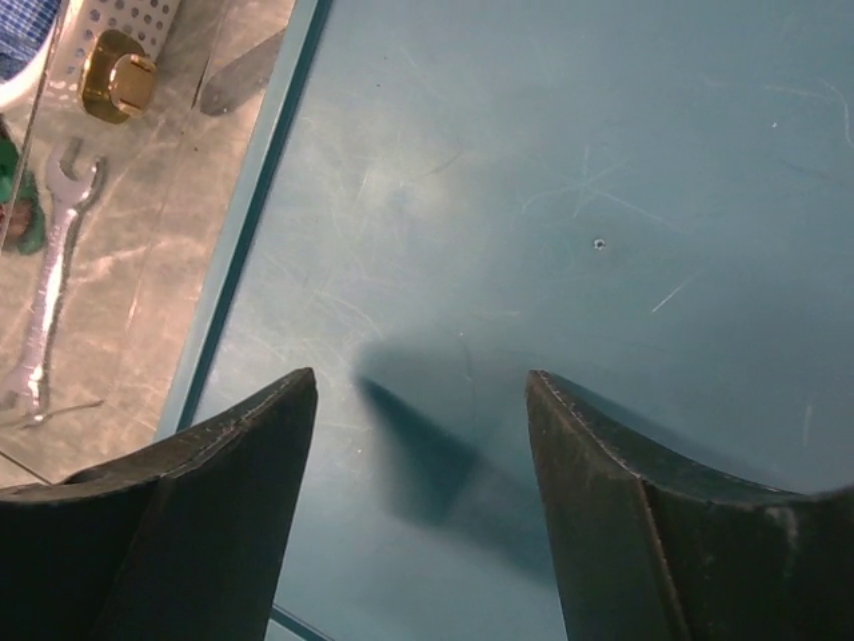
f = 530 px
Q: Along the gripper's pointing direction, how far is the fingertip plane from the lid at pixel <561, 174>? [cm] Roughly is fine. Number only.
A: 4
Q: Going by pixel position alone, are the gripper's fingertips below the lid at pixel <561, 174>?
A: yes
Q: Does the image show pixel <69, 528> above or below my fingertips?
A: below
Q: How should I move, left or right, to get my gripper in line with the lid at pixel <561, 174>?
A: right
